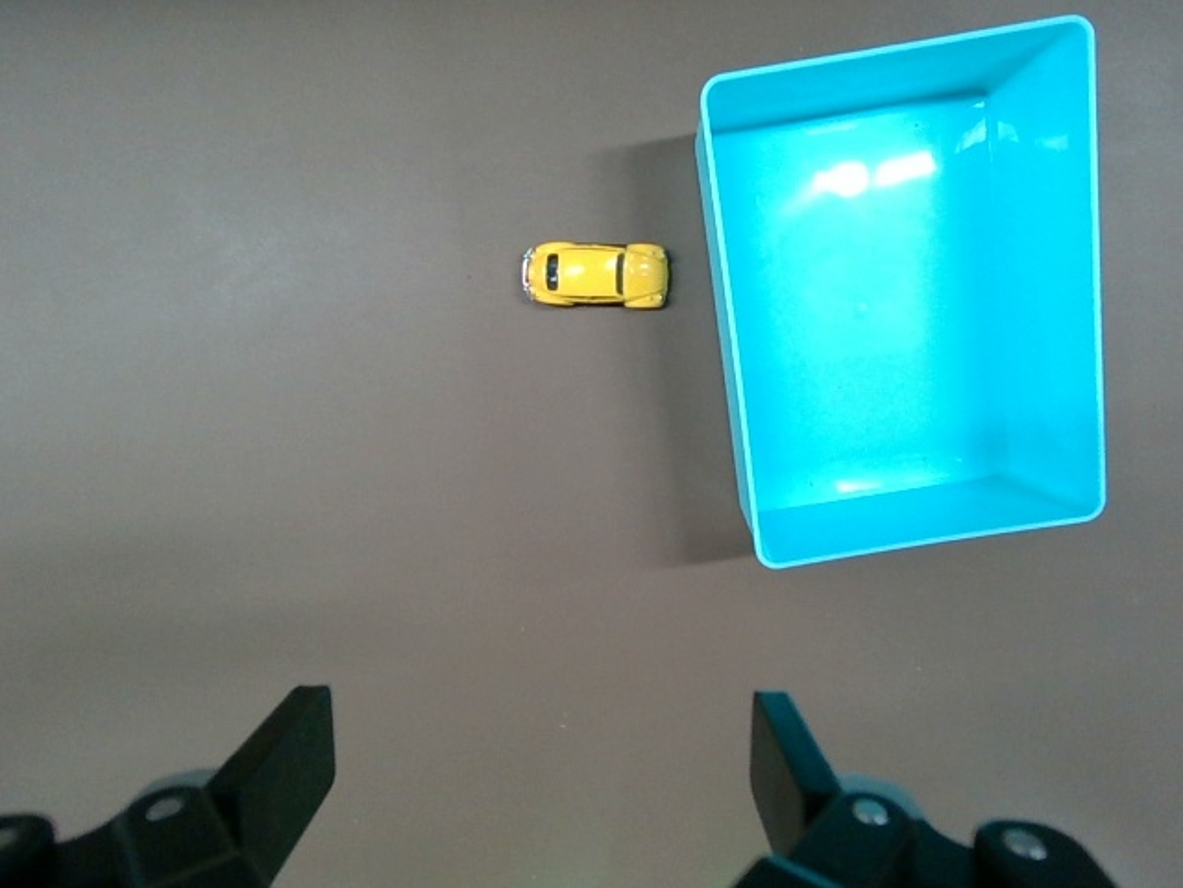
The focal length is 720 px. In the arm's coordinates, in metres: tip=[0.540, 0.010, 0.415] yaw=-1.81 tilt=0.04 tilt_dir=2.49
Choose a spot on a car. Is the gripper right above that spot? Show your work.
Car: at (596, 272)
Going straight down, the gripper lands at: (586, 440)
Offset right in the image ≈ 0.011 m
Offset up in the image ≈ 0.129 m
Image right, in the arm's axes = (cos(yaw), sin(yaw)) = (cos(-1.81), sin(-1.81)) = (-0.237, -0.972)
Image up, in the arm's axes = (-sin(yaw), cos(yaw)) = (0.972, -0.237)
Move = offset right × image right + offset up × image up = 0.011 × (-0.237, -0.972) + 0.129 × (0.972, -0.237) = (0.123, -0.041) m
Target = tip + move = (0.540, 0.010) + (0.123, -0.041) = (0.663, -0.031) m
Length of the move = √(0.123² + (-0.041)²) = 0.130 m
Lined up (within 0.02 m)? 0.130 ≥ 0.02, so no
